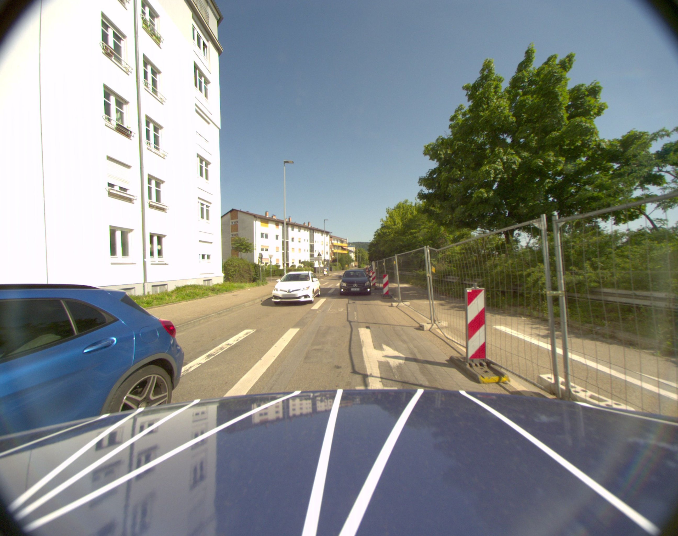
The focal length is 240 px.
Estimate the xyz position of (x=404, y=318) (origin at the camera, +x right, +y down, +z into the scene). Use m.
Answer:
(2.09, 1.56, 7.73)

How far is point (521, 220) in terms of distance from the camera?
1049cm

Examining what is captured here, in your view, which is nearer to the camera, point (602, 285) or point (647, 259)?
point (647, 259)

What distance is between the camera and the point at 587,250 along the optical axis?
659 cm

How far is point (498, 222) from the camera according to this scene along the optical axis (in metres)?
9.97

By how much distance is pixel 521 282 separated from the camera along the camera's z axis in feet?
26.6

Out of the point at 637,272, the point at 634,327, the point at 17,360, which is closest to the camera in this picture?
the point at 17,360

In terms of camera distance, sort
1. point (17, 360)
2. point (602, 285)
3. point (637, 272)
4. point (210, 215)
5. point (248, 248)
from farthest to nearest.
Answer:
1. point (248, 248)
2. point (210, 215)
3. point (602, 285)
4. point (637, 272)
5. point (17, 360)

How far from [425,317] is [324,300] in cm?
571

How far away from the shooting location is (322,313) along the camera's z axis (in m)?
8.81

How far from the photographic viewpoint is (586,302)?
604 centimetres

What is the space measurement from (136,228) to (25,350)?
11995 mm

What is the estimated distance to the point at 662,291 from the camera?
5166 mm

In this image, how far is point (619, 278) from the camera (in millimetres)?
5652

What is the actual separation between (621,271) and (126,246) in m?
17.3

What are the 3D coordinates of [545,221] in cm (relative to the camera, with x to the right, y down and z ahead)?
(880, -209, 1020)

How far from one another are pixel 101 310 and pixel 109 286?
33.6ft

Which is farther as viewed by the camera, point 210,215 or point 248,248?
point 248,248

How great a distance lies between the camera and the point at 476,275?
10.5m

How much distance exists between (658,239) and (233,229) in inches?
2330

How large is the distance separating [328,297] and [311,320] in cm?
580

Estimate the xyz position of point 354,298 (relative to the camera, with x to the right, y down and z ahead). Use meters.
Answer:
(0.79, 1.52, 12.96)

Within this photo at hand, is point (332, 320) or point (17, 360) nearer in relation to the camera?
point (17, 360)
